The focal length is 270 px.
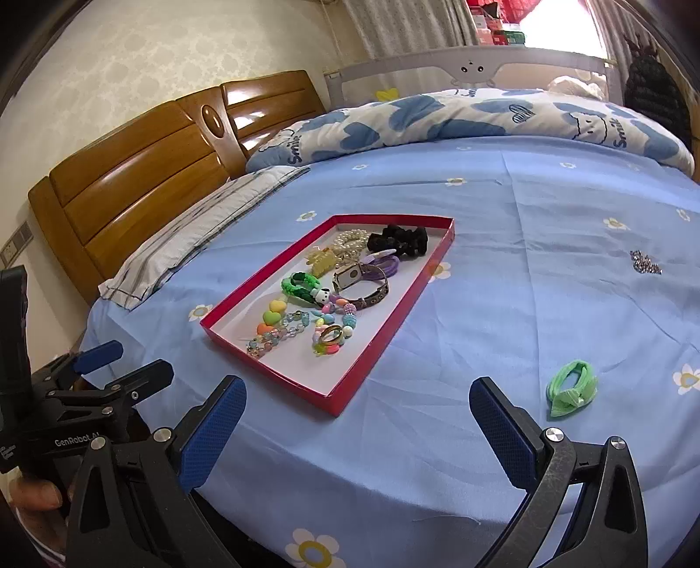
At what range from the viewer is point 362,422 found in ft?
0.601

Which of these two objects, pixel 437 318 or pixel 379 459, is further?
pixel 437 318

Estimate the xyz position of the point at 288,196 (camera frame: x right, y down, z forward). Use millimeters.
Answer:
(-195, -298, 726)

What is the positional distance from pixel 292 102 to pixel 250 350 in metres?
1.691

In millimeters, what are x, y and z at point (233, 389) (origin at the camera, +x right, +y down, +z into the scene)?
(-49, 36, 97)

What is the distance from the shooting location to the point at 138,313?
0.441 meters

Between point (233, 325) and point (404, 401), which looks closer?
point (404, 401)

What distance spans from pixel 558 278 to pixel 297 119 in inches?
66.51

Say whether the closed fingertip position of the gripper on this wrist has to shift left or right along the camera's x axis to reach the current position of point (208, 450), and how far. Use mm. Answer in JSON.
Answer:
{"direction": "left", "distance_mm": 51}

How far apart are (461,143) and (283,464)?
3.102ft

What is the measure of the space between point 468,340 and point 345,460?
141 millimetres

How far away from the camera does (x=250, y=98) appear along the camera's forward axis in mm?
1080

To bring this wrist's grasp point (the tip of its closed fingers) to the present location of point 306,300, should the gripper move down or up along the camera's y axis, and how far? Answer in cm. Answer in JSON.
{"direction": "up", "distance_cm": 3.5}

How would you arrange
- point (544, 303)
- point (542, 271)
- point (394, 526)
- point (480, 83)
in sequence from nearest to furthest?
point (394, 526) < point (544, 303) < point (542, 271) < point (480, 83)

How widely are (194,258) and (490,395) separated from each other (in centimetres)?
68.8

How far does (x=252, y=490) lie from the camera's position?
0.161 metres

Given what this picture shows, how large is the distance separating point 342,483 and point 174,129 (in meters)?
1.318

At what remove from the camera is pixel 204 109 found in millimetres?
881

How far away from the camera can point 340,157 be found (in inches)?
37.17

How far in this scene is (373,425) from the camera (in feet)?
0.586

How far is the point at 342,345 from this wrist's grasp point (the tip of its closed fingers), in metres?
0.122

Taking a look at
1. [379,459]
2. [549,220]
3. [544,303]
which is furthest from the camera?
[549,220]

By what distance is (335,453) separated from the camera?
0.545 feet

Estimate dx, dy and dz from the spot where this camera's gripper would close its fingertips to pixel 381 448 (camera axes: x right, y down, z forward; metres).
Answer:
(0.016, 0.065, 0.033)

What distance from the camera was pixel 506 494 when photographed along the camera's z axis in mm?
109

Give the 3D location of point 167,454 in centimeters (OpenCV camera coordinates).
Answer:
(-5.5, 4.6, 5.5)
